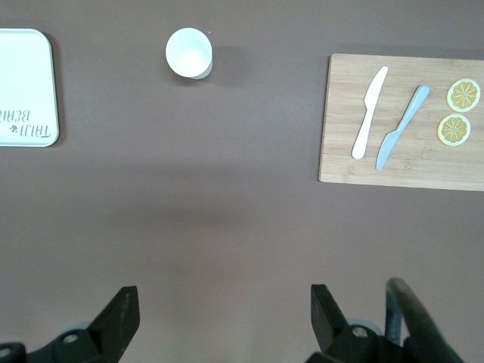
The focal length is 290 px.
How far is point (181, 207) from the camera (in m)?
0.602
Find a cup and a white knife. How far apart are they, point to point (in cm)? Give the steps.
Cup: at (189, 47), depth ≈ 53.1 cm
White knife: at (376, 83), depth ≈ 53.3 cm
Offset across the image ≈ 34.9 cm
Depth offset = 53.3 − 53.1 = 0.2 cm
Distance = √(offset across the image² + depth offset²) = √(34.9² + 0.2²) = 34.9 cm
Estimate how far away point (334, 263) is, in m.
0.609
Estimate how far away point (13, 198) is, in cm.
61.3
